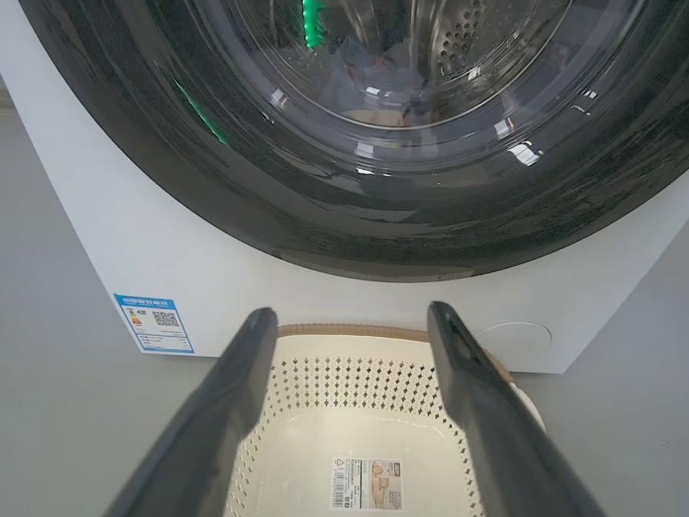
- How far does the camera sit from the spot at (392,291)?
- It's 407 millimetres away.
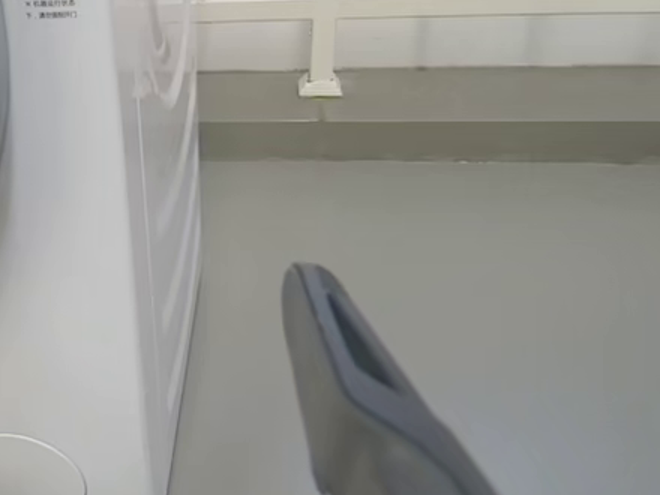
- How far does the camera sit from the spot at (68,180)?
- It's 413 millimetres away.
